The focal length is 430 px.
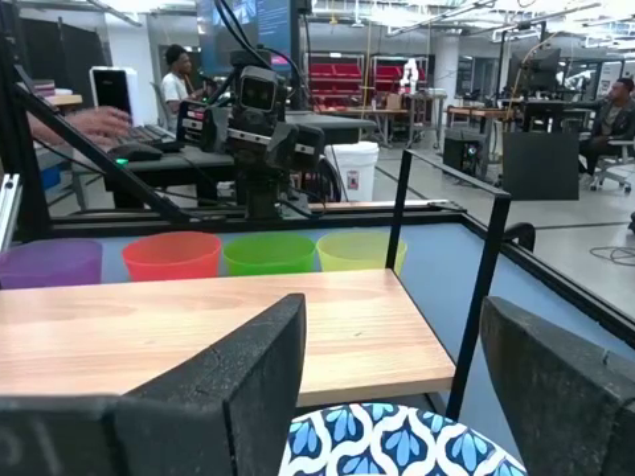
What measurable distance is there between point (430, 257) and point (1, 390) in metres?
0.514

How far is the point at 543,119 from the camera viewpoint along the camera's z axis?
392.9 cm

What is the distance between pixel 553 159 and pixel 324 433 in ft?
14.162

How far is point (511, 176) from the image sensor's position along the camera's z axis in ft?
12.708

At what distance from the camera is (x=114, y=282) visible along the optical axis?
60.6cm

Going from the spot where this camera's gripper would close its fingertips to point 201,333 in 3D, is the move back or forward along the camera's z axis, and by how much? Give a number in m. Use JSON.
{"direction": "forward", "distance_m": 0.257}

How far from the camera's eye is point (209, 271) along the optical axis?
58.0 centimetres

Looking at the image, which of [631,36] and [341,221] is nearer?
[341,221]

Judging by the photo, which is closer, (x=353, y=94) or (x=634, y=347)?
(x=634, y=347)

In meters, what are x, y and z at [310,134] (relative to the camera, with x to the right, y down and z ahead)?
(-0.009, -0.146, 0.605)

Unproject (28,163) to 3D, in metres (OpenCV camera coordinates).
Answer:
(-0.448, -0.116, 0.701)

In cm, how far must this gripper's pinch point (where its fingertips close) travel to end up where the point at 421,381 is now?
22.2

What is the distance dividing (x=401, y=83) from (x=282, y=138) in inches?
159.73

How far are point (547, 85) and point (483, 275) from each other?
4.663m

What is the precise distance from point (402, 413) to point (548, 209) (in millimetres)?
4187

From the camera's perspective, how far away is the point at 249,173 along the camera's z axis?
2.497 ft

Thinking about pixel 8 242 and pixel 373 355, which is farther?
pixel 8 242

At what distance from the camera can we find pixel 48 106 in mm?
696

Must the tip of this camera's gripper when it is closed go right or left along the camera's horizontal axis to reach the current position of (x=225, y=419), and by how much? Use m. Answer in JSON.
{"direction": "left", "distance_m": 0.033}

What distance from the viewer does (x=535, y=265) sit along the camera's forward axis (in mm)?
565

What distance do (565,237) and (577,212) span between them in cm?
65.4

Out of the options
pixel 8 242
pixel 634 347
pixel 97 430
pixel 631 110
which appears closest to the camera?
pixel 97 430

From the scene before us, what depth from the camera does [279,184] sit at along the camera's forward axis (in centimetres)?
79.5

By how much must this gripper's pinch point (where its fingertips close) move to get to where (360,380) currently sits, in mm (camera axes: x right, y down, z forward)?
(11, 83, 196)

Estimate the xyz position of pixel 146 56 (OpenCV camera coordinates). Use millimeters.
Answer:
(-1486, -1589, 3854)

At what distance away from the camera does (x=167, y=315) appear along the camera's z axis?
395 mm

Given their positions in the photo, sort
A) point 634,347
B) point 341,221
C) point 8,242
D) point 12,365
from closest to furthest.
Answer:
point 12,365
point 634,347
point 8,242
point 341,221
